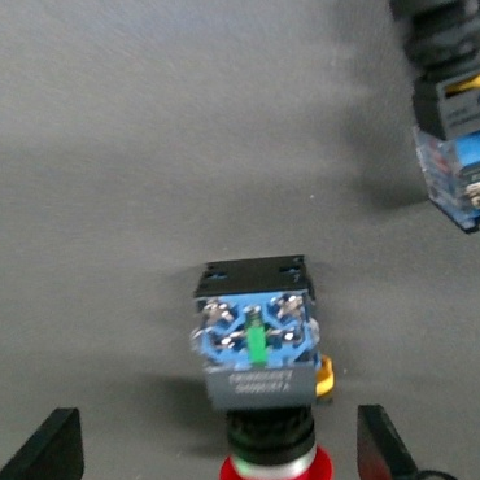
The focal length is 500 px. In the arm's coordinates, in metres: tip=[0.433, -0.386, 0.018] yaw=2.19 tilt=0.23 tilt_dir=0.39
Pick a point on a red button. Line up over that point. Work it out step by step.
Red button: at (260, 383)
Spot straight below the gripper: (221, 442)
Gap right in the image ≈ 0.014 m
Gap up in the image ≈ 0.026 m
Image right, in the arm's axes = (cos(yaw), sin(yaw)) = (cos(2.19), sin(2.19)) = (-0.580, 0.814)
Image up, in the arm's axes = (-sin(yaw), cos(yaw)) = (-0.814, -0.580)
Move = gap right · image right + gap up · image up = 0.014 · (-0.580, 0.814) + 0.026 · (-0.814, -0.580) = (-0.029, -0.004) m
Target = tip + move = (0.433, -0.386) + (-0.029, -0.004) = (0.404, -0.390) m
Length of the move = √((-0.029)² + (-0.004)²) = 0.029 m
Lined up already (within 0.02 m)? 0.029 ≥ 0.02, so no
